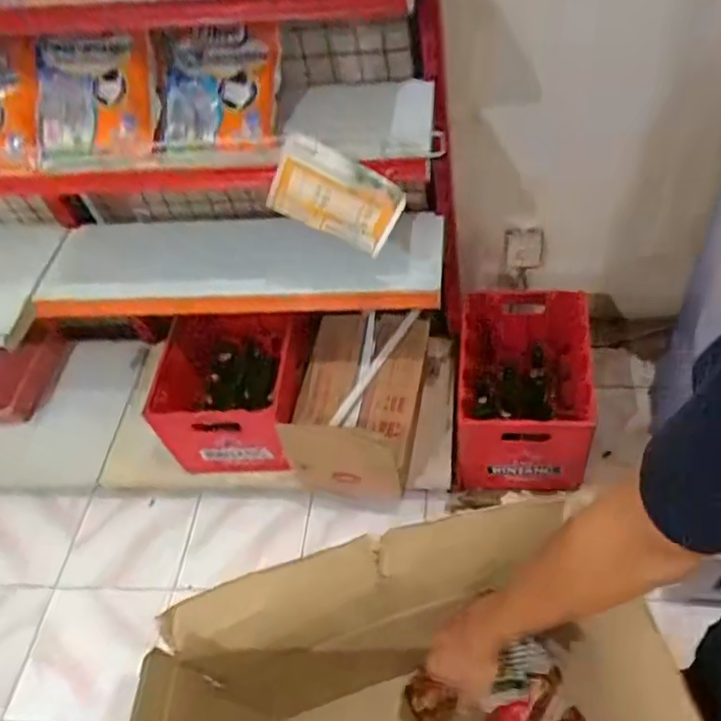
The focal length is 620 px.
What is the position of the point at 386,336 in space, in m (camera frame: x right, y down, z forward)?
(0.071, -0.054, 1.510)

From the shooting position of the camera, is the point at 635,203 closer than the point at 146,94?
No

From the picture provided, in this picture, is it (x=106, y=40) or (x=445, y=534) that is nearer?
(x=445, y=534)

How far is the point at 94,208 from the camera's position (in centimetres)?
151.1

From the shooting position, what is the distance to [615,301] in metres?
1.711

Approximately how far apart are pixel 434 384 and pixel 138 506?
801mm

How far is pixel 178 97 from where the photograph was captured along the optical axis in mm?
1081

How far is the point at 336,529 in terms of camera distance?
1.511m

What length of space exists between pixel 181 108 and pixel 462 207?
25.19 inches

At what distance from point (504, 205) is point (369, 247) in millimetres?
482

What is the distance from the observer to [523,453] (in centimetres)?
136.7

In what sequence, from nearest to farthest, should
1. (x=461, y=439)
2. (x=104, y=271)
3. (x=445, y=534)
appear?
(x=445, y=534)
(x=461, y=439)
(x=104, y=271)

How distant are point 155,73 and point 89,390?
1.012 metres

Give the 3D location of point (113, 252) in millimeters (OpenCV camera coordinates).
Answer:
(-588, -253, 1626)

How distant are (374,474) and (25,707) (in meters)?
0.904

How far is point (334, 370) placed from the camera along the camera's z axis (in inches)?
60.73

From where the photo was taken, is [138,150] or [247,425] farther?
[247,425]

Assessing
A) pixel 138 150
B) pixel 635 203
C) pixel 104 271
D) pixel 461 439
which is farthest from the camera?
pixel 104 271

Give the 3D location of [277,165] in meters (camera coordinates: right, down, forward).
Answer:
(-0.124, -0.304, 1.039)

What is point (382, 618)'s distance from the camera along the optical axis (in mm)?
671

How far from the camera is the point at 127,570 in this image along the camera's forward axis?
156.5 cm

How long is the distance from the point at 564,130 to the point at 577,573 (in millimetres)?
1053

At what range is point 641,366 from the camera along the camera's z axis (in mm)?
1638
